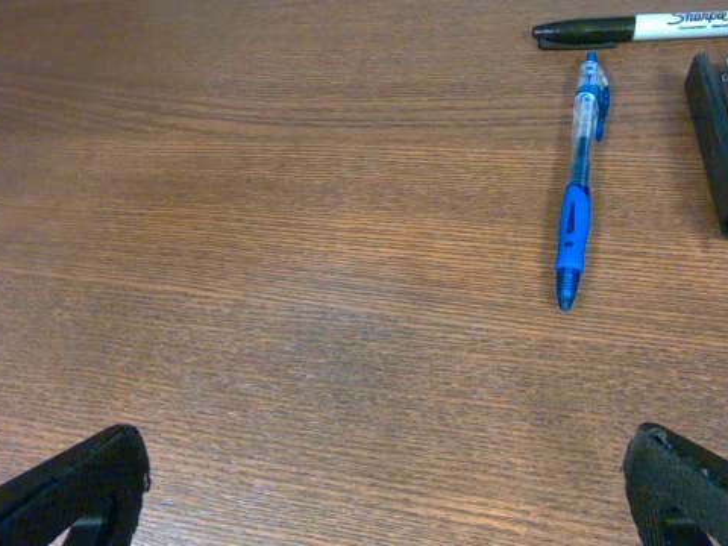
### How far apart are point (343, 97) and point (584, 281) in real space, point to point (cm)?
approx. 16.9 cm

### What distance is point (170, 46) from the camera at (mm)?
approx. 351 mm

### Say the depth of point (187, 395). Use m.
approx. 0.217 m

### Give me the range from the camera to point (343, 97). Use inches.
approx. 11.1 in

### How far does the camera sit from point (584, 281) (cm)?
approx. 19.6 cm

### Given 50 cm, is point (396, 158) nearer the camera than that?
yes

